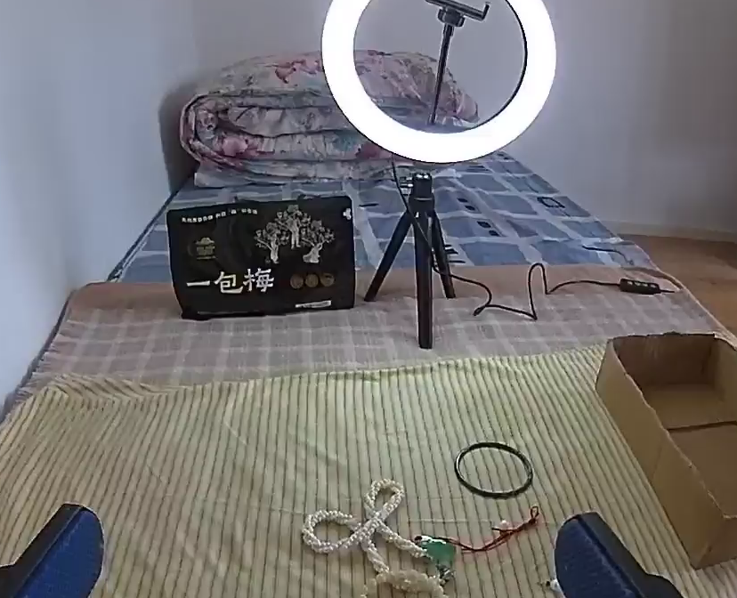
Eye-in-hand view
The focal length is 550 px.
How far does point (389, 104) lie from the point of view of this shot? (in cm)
127.6 cm
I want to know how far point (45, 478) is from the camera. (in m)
0.409 m
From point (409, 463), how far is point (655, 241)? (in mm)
1945 mm
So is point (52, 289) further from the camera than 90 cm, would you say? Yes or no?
No
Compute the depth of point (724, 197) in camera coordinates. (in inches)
78.4 in
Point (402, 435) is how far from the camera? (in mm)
496 mm
